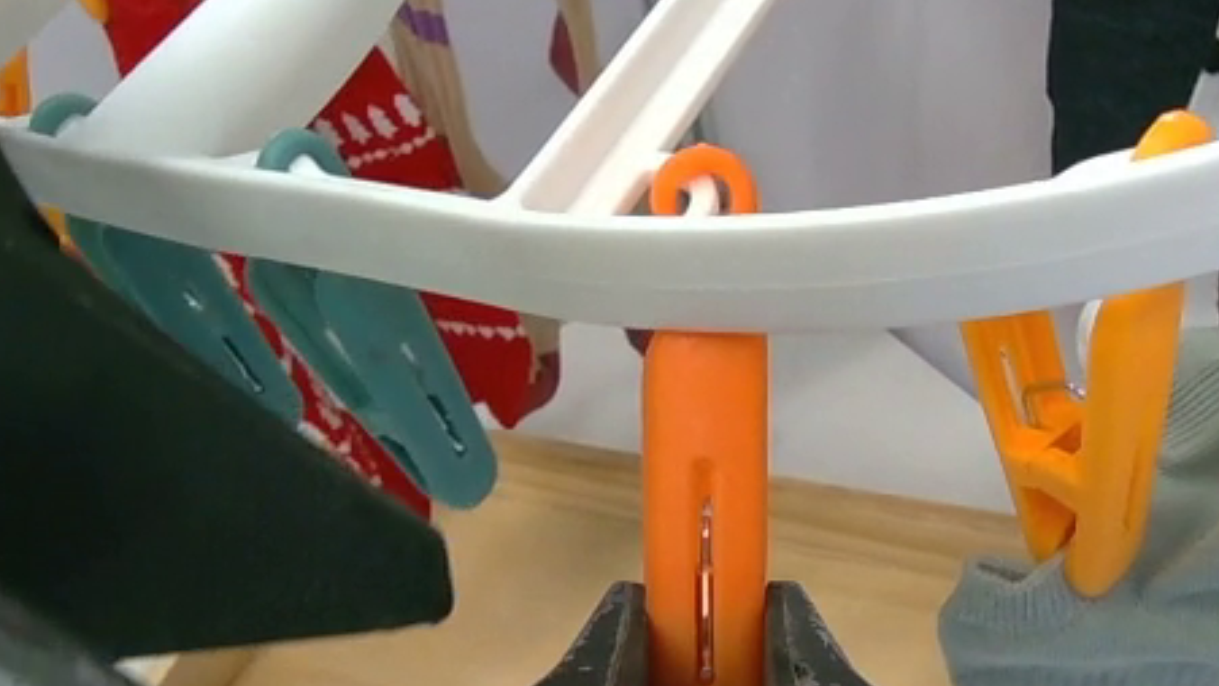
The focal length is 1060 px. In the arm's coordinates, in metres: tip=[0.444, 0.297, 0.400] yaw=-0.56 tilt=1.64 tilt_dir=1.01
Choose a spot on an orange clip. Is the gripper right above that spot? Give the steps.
Orange clip: at (706, 382)
Where the gripper would land: (706, 588)
Error right in the image ~ 0.003 m
Error up in the image ~ 0.007 m
Image right, in the arm's axes = (cos(yaw), sin(yaw)) = (cos(-0.56), sin(-0.56)) = (0.847, -0.531)
Image up, in the arm's axes = (-sin(yaw), cos(yaw)) = (0.531, 0.847)
Move = error right * image right + error up * image up = 0.003 * (0.847, -0.531) + 0.007 * (0.531, 0.847) = (0.006, 0.004) m
New position = tip + move = (0.444, 0.297) + (0.006, 0.004) = (0.450, 0.301) m
Distance to move = sqrt(0.006**2 + 0.004**2) = 0.007 m
Lined up (within 0.02 m)? 0.007 < 0.02, so yes
